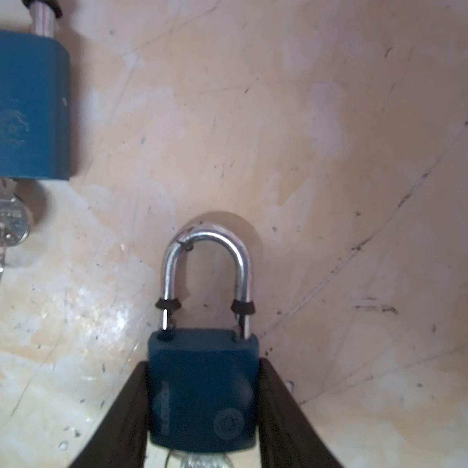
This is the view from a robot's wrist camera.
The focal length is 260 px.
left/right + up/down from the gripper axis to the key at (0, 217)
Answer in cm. 6.5 centimetres left; 5.2 centimetres up
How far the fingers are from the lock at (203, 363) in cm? 1.7 centimetres
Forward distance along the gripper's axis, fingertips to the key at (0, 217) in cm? 1.8 centimetres
